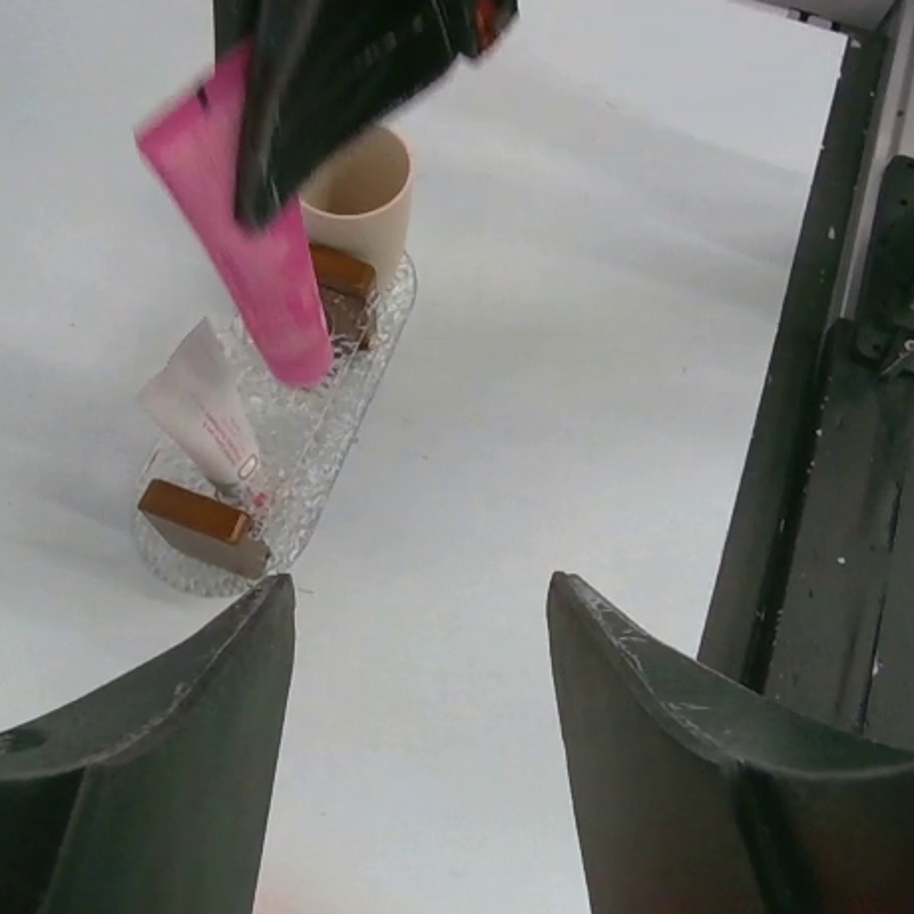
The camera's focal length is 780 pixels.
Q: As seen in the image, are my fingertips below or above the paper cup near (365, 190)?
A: Below
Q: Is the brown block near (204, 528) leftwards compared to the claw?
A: Yes
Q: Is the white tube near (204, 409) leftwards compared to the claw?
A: Yes
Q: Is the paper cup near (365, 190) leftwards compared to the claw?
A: Yes
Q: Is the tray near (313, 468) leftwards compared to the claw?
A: Yes
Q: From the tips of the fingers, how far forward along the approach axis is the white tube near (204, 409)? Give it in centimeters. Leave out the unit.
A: 18.2
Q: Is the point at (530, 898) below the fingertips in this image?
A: Yes
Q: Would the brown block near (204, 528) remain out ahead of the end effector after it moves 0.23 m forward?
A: No
